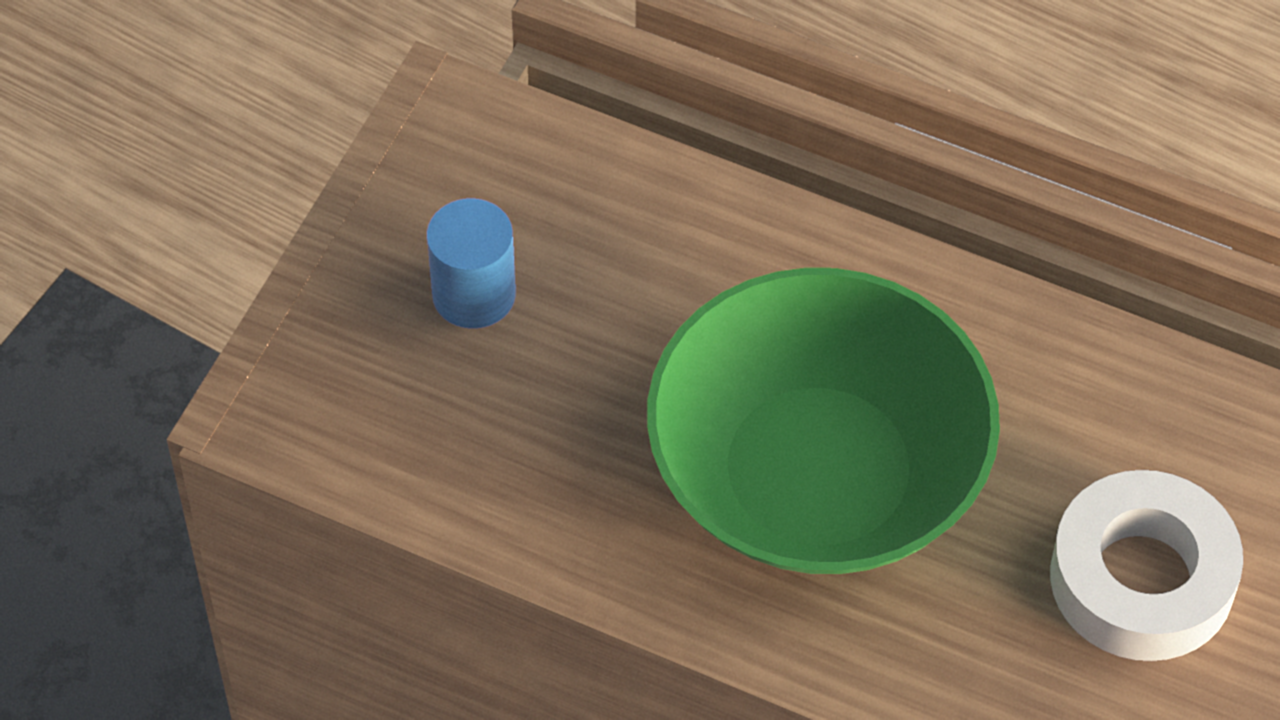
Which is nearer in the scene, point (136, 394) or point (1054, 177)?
point (1054, 177)

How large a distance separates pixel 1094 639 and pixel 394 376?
0.832 ft

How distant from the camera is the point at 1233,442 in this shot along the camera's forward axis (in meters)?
1.130

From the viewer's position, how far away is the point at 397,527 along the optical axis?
111.2cm

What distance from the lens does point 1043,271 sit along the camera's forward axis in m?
1.217

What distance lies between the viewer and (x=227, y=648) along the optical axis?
1247 mm

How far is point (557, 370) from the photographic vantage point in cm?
114.4

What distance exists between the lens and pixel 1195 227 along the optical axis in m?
1.360

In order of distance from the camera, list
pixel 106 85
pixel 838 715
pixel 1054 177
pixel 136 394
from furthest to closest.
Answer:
pixel 106 85
pixel 136 394
pixel 1054 177
pixel 838 715

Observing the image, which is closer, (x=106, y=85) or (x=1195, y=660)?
(x=1195, y=660)

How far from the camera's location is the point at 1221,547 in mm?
1087

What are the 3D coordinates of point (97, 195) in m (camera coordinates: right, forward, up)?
(-0.475, 2.919, 0.144)

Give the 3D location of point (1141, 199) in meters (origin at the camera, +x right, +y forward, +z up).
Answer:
(0.205, 1.361, 0.065)

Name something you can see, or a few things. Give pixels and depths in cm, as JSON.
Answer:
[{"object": "bowl", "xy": [823, 420], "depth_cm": 112.9}]

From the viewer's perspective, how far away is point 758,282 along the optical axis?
1.119 meters

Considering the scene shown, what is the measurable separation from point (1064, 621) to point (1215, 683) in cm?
5.3

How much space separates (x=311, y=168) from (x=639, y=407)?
1830 millimetres

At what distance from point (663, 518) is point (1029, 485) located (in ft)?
0.406
